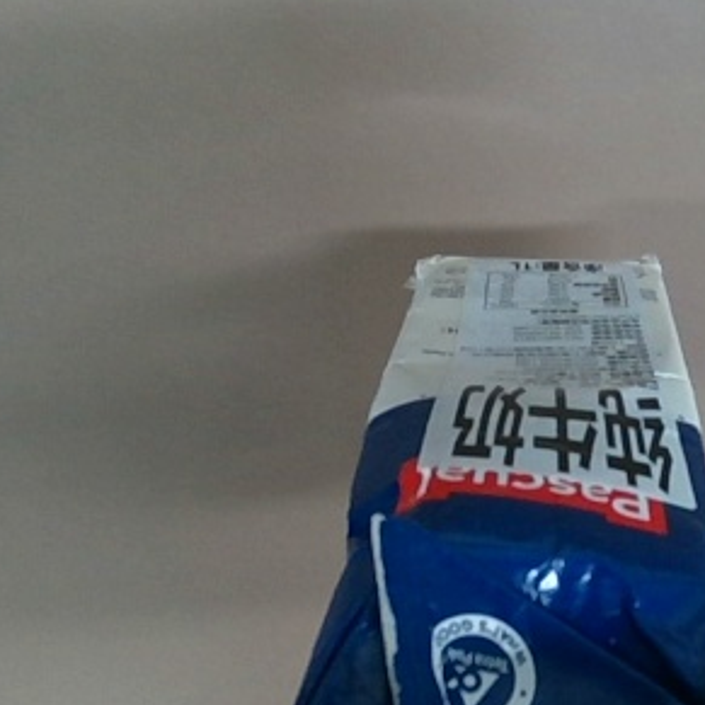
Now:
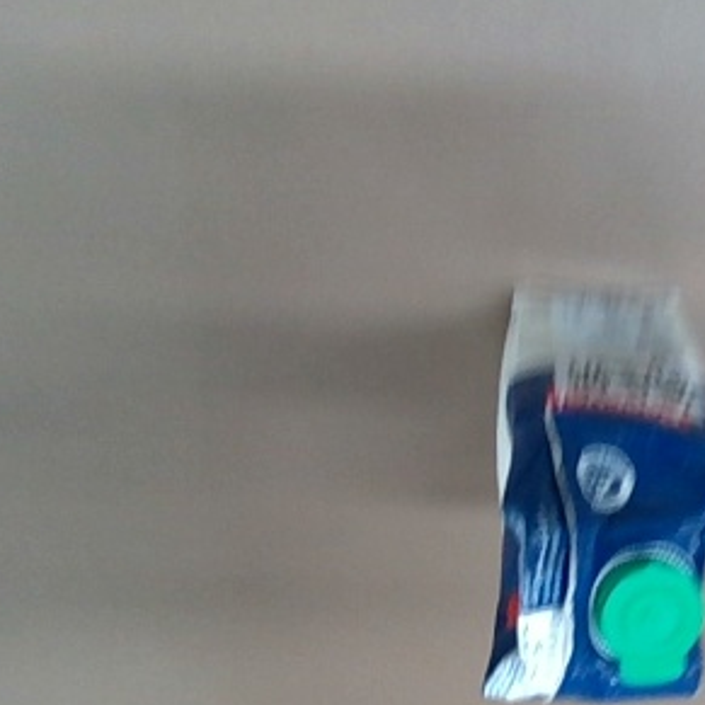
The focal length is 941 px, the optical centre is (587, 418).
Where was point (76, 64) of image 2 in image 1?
[192, 78]
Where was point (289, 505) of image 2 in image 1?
hidden
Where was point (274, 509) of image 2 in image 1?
hidden
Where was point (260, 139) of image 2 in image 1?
[406, 135]
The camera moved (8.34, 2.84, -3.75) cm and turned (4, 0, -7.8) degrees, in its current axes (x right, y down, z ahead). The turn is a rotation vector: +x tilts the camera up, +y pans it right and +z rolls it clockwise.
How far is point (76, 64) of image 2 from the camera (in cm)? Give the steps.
In image 1: (192, 78)
Lens distortion: small
With the camera's turn undone = (192, 78) rotated by (-4, 0, 7.8) degrees = (246, 102)
Shift in x = 246 - 76 = 170 px
Pixels from centre = 246 - 587 = -341 px
Depth = (focal length · move right - pixels from centre · move ahead) / shift = (941 · 8.34 - (-341) · (-3.75)) / 170 = (7847.94 - 1278.75) / 170 = 6569.19 / 170 = 38.6 cm
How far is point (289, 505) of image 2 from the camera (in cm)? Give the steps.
In image 1: hidden, so can't triangulate
Depth by eye ≈ 45.8 cm
